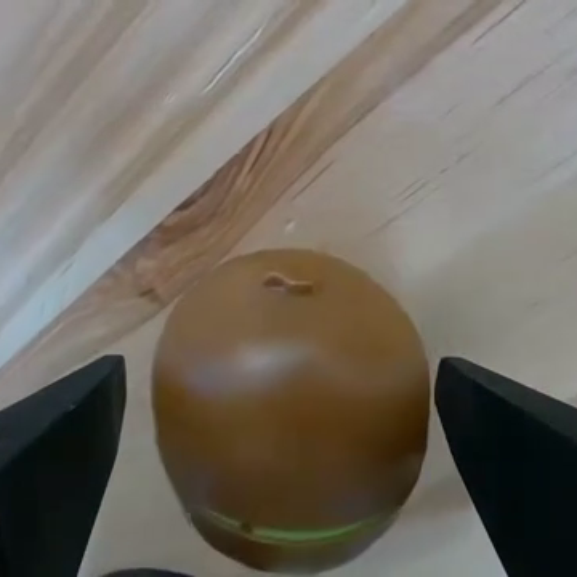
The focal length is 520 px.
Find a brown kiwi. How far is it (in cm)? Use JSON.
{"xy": [294, 379], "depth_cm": 8.8}
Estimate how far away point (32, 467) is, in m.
0.066
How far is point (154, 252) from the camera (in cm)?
11.5
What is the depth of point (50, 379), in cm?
13.8
